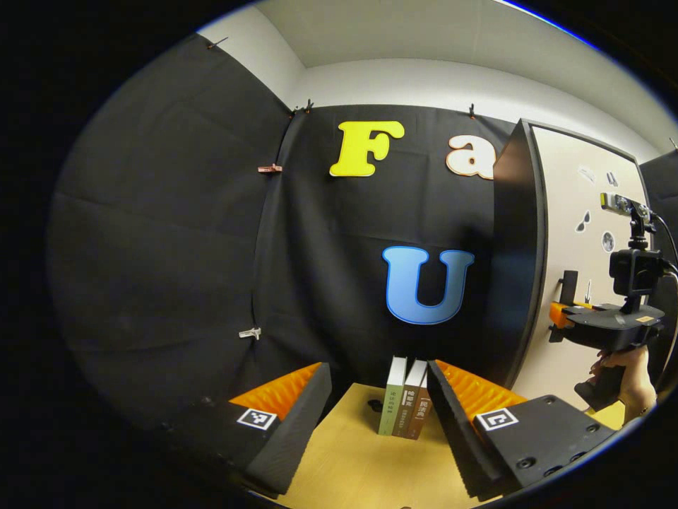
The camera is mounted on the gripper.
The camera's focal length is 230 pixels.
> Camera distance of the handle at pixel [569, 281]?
About 21.9 cm.
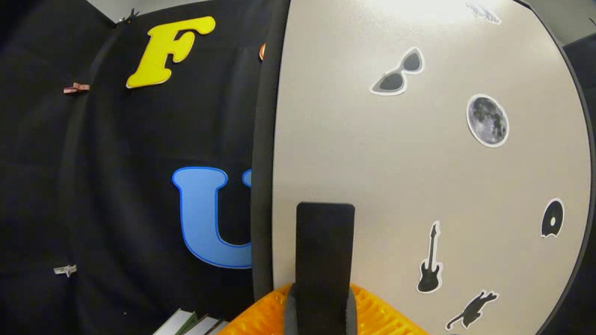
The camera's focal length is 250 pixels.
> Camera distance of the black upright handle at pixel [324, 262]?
About 12.0 cm.
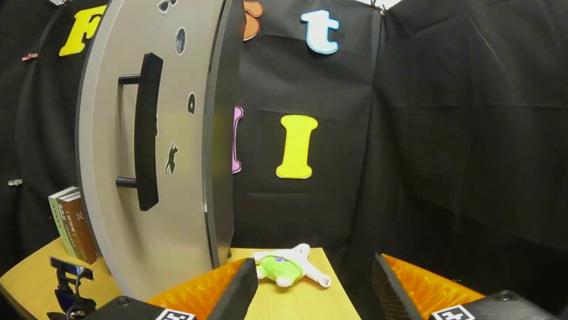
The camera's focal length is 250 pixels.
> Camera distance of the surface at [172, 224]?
About 28.3 cm.
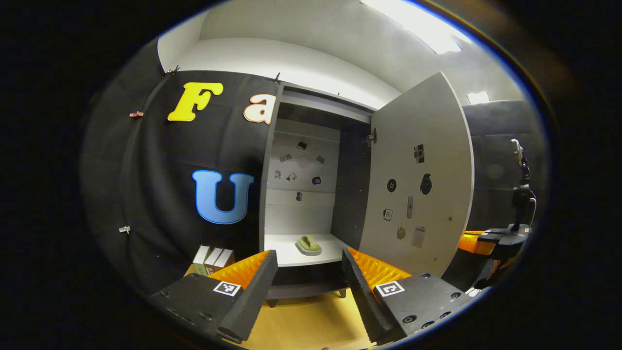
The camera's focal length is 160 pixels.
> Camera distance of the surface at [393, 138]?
About 42.9 cm.
